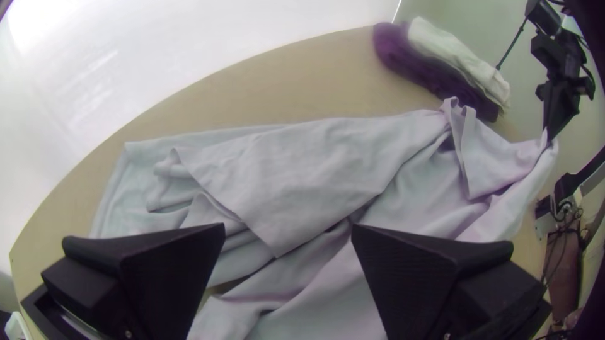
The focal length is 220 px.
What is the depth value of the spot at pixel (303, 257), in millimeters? 173 millimeters or so.
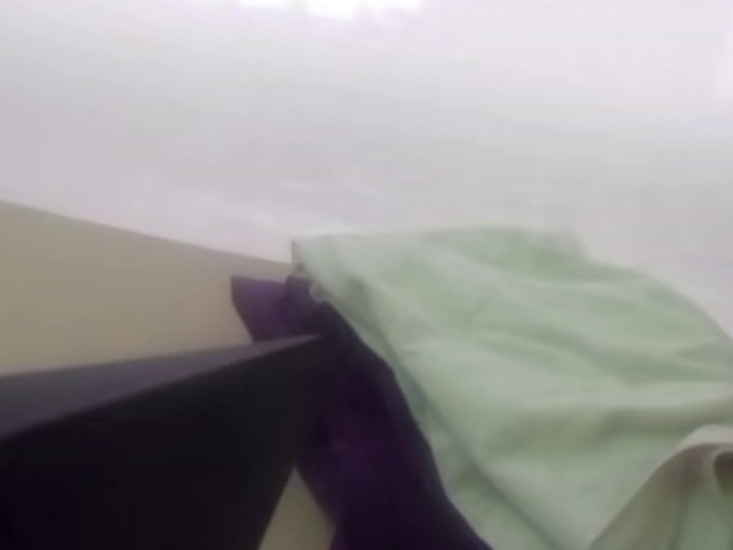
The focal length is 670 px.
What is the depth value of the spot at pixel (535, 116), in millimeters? 629 millimeters or so.
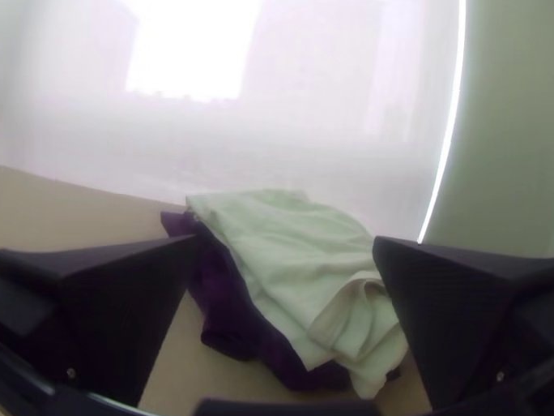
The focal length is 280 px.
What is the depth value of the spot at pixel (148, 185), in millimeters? 649 millimeters or so.
